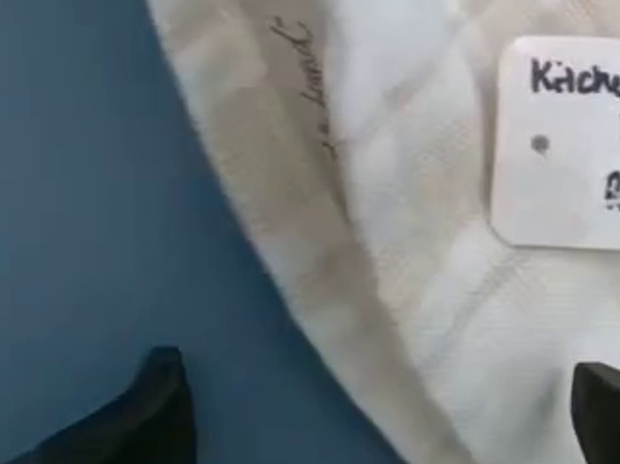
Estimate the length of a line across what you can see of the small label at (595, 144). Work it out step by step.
Real span ~ 3.9 cm
Edge pixels: (590, 249), (601, 38)
Span in pixels = sqrt((601 - 590)**2 + (249 - 38)**2) = 211 px
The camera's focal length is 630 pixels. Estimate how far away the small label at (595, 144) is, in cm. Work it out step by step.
Depth = focal length * real span / span in pixels = 630 * 3.9 / 211 = 11.6 cm
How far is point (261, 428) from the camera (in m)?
0.11
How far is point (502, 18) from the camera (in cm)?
11.4
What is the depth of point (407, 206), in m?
0.11
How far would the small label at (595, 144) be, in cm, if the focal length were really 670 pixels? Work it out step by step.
Depth = focal length * real span / span in pixels = 670 * 3.9 / 211 = 12.4 cm
